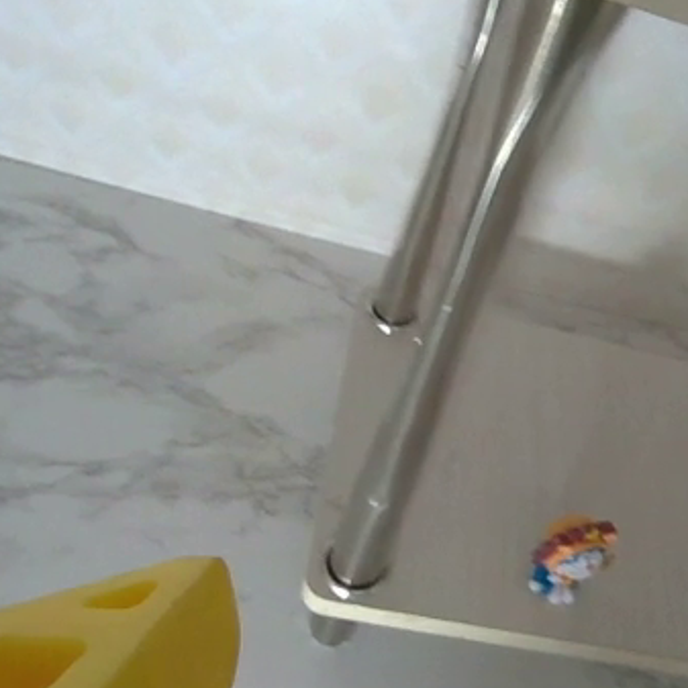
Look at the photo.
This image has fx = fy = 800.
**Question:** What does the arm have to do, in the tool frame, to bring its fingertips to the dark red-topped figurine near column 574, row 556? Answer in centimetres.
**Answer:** right by 4.3 cm / down by 17.2 cm / forward by 18.9 cm

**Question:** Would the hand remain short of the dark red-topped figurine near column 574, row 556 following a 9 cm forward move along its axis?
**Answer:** yes

